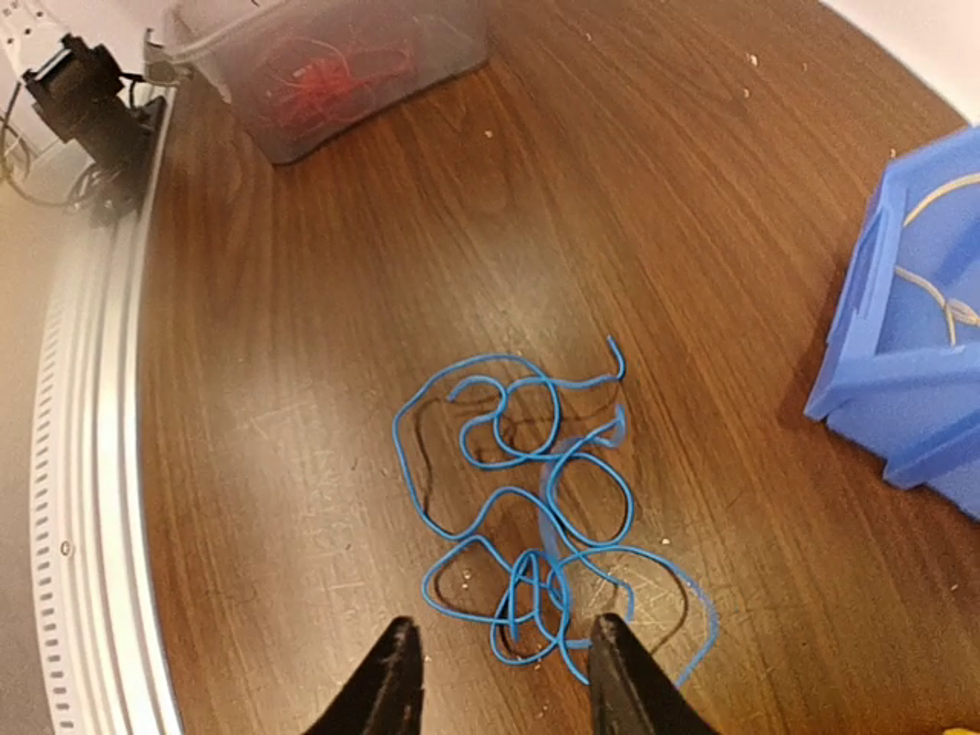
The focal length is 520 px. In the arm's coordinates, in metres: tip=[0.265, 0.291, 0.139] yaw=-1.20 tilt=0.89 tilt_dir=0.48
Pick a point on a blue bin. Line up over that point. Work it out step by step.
Blue bin: at (896, 389)
Spot straight below the gripper: (546, 624)
Error right in the picture ≈ 0.138 m
Error up in the picture ≈ 0.065 m
Picture right, in the arm's axes = (cos(yaw), sin(yaw)) = (cos(-1.20), sin(-1.20)) = (0.362, -0.932)
Picture up, in the arm's axes = (-sin(yaw), cos(yaw)) = (0.932, 0.362)
Move = error right · picture right + error up · picture up = 0.138 · (0.362, -0.932) + 0.065 · (0.932, 0.362) = (0.111, -0.105) m
Goal = tip + move = (0.265, 0.291) + (0.111, -0.105) = (0.376, 0.186) m
Distance to move = √(0.111² + (-0.105)²) = 0.153 m
Lined up before moving (within 0.02 m)? 0.153 ≥ 0.02, so no
